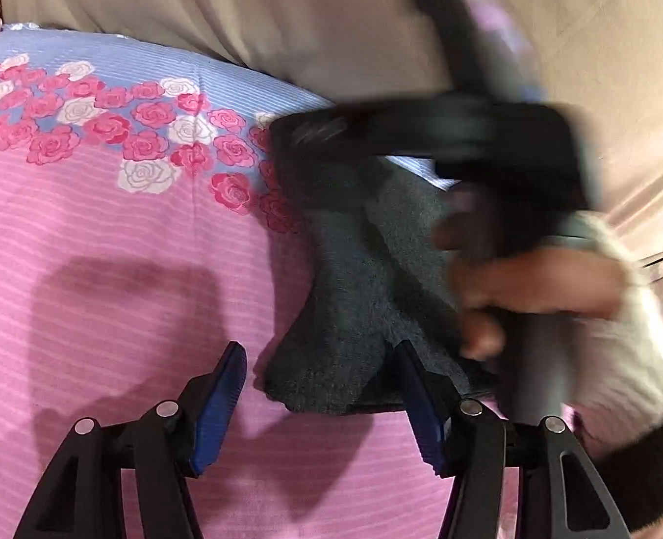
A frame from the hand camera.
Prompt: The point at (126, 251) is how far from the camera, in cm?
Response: 11.3 centimetres

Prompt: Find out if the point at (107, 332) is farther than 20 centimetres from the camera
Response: No

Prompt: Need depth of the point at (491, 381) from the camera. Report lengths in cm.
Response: 15.0 centimetres

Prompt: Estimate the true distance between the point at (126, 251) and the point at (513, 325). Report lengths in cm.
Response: 16.0 centimetres

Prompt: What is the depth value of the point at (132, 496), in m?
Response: 0.066 metres

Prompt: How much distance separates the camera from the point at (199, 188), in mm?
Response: 152 millimetres

